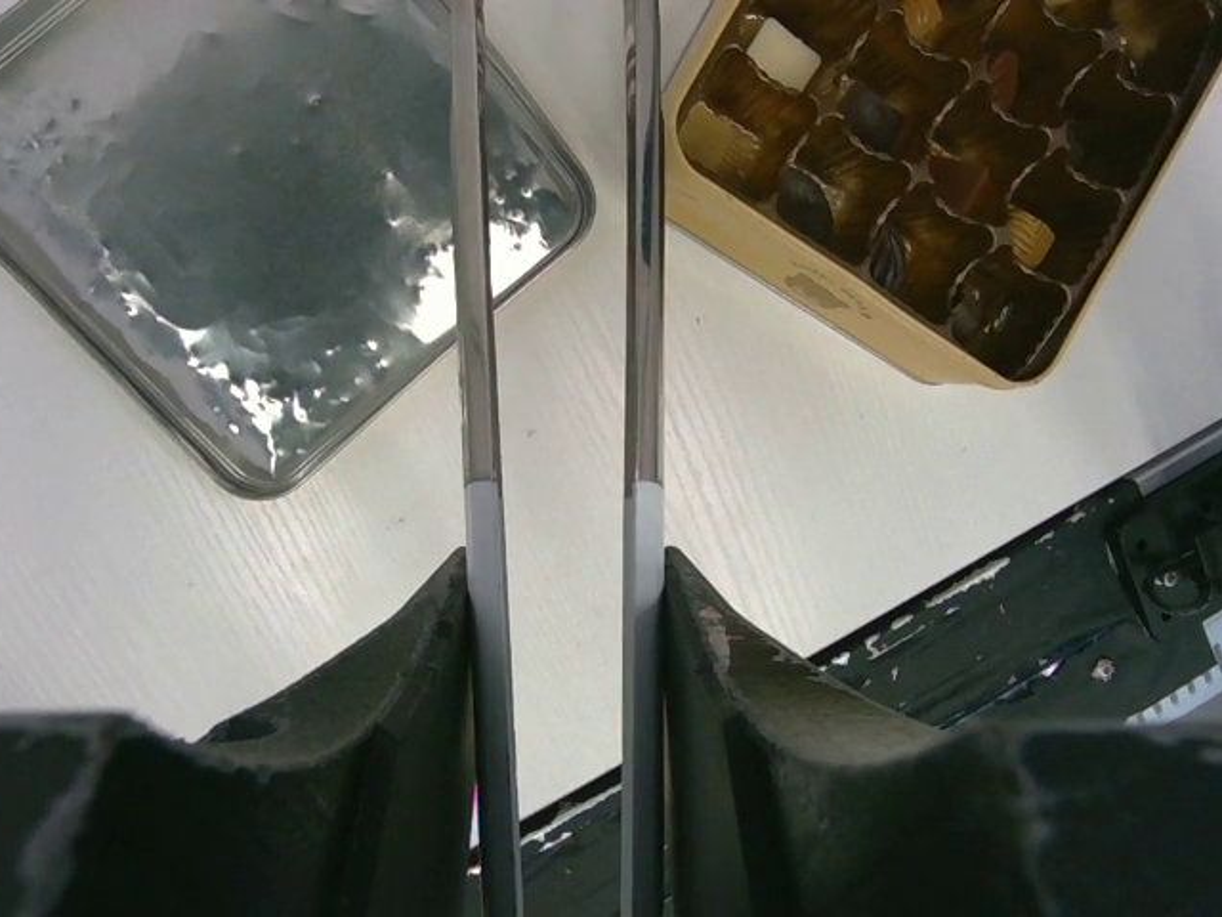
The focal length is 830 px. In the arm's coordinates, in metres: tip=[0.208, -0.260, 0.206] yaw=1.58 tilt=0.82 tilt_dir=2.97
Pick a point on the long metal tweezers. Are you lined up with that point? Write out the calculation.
Long metal tweezers: at (503, 851)
Where the gripper would land if it went straight down: (485, 468)
Gap right in the picture ≈ -0.015 m, ignoring height (the point only appears right of the landing spot because of the viewpoint)
Gap up in the picture ≈ -0.038 m
Picture right, in the arm's axes = (cos(yaw), sin(yaw)) = (cos(1.58), sin(1.58)) = (-0.009, 1.000)
Picture up, in the arm's axes = (-sin(yaw), cos(yaw)) = (-1.000, -0.009)
Move = gap right * picture right + gap up * picture up = -0.015 * (-0.009, 1.000) + (-0.038) * (-1.000, -0.009) = (0.038, -0.015) m
Goal = tip + move = (0.208, -0.260) + (0.038, -0.015) = (0.246, -0.275) m
Distance to move = sqrt(0.038^2 + (-0.015)^2) = 0.041 m
Lined up (within 0.02 m)? 0.041 >= 0.02, so no
